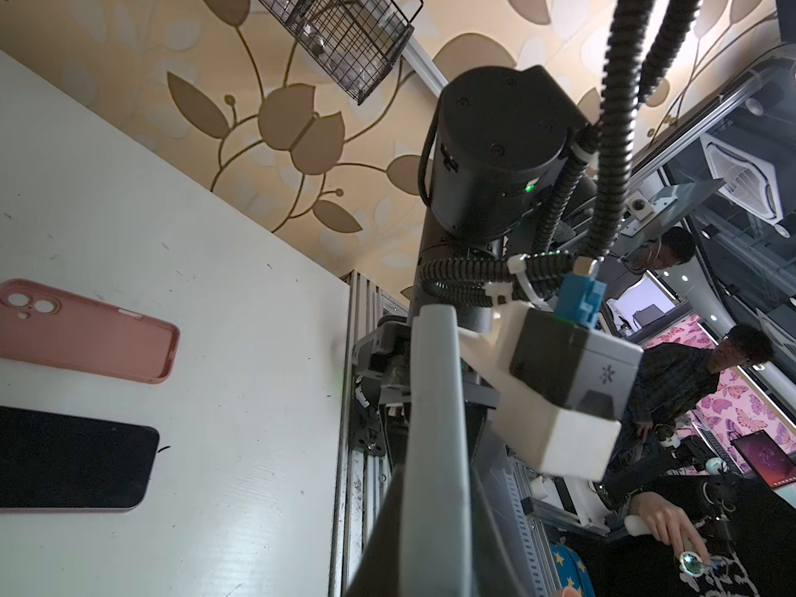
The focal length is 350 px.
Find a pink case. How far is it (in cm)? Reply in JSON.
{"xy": [91, 336], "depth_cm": 36.2}
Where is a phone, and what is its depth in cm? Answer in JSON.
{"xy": [25, 447], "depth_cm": 28.3}
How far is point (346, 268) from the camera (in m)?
0.84
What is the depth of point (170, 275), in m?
0.47
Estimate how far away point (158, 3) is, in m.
0.52
